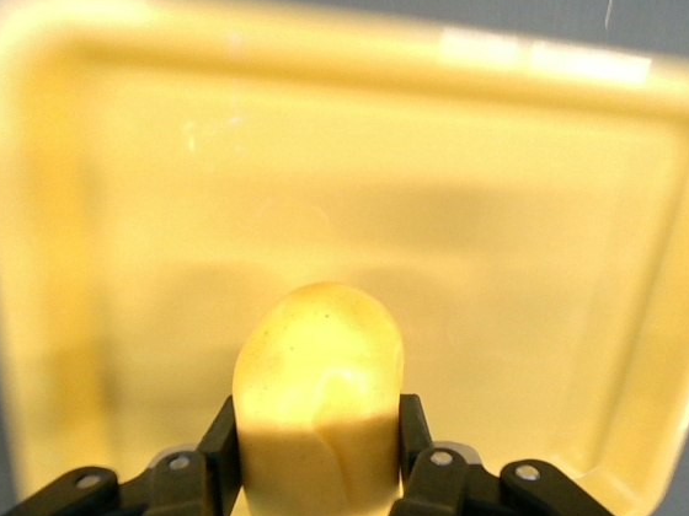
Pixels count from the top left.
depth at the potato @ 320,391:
12.7 cm
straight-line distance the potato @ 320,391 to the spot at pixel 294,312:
2.4 cm
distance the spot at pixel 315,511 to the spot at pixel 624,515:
26.6 cm
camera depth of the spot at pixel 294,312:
13.9 cm
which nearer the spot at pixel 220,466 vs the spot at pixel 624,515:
the spot at pixel 220,466
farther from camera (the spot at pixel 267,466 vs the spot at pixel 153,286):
the spot at pixel 153,286
